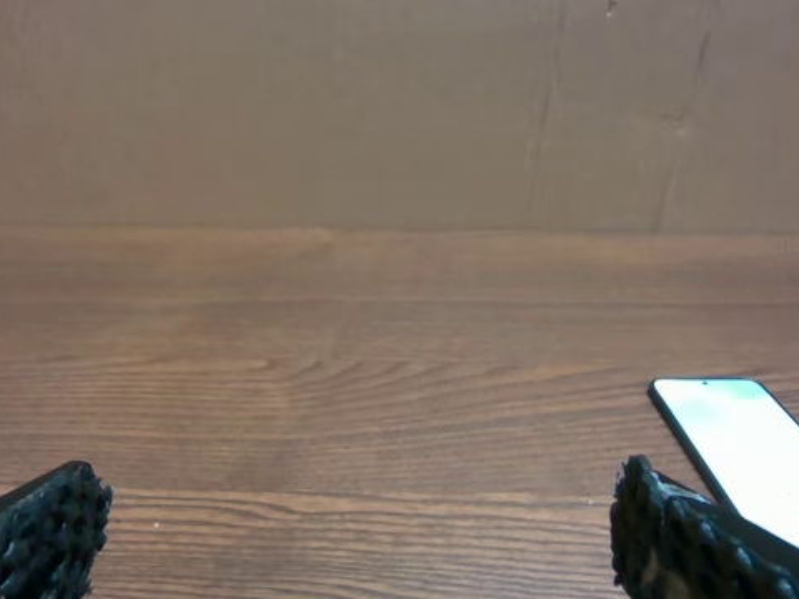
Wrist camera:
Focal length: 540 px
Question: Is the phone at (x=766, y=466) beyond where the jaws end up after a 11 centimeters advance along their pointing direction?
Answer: Yes

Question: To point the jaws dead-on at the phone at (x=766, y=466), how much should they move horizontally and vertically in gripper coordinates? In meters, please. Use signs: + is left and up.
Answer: [-0.226, -0.145]

